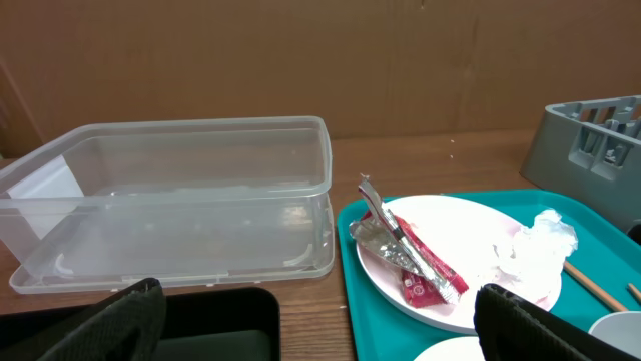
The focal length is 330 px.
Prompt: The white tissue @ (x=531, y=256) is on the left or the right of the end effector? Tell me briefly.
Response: Easy: right.

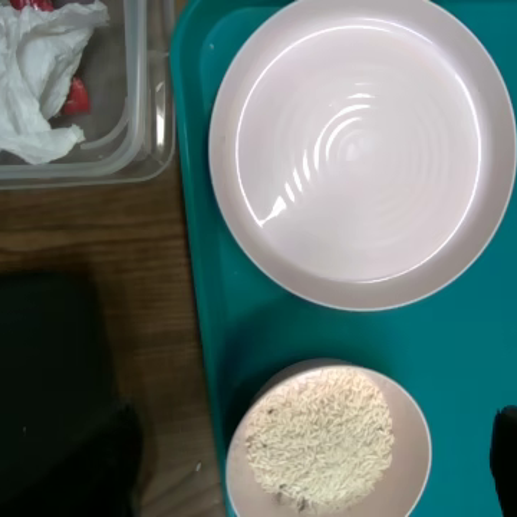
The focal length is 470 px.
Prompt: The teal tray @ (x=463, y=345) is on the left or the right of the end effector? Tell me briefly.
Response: Easy: right.

